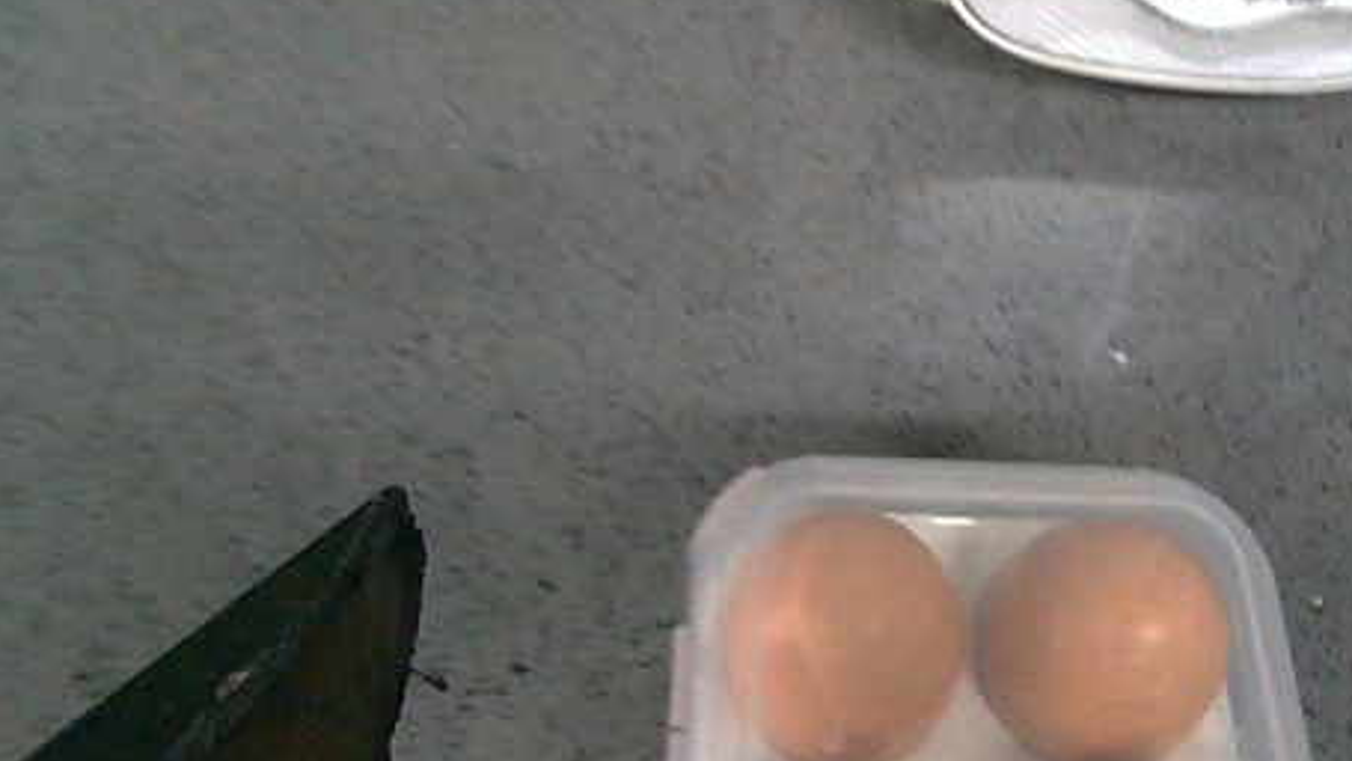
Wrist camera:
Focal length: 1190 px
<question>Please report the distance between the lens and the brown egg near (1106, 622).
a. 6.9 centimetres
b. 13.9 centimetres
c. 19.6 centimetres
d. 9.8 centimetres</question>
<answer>c. 19.6 centimetres</answer>
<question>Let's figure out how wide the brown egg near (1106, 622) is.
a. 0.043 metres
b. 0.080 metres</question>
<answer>a. 0.043 metres</answer>
